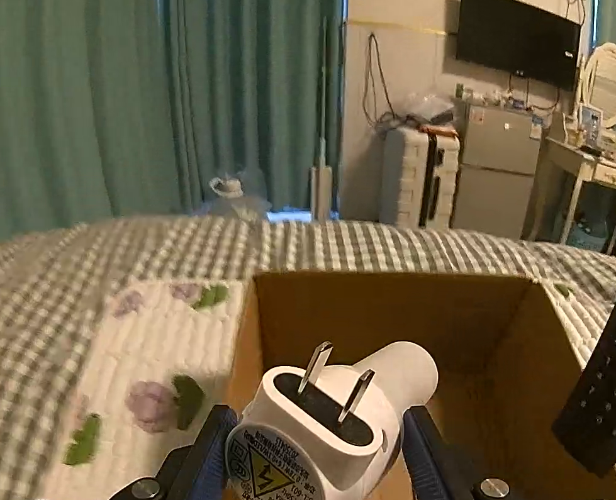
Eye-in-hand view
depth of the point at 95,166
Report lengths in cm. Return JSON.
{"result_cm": 127.1}

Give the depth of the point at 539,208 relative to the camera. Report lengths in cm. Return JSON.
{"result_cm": 197.5}

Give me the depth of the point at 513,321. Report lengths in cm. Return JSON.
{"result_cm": 28.7}

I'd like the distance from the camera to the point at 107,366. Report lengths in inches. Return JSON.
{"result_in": 11.6}

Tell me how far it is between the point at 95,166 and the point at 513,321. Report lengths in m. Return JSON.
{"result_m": 1.427}

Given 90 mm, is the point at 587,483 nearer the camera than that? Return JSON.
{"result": false}

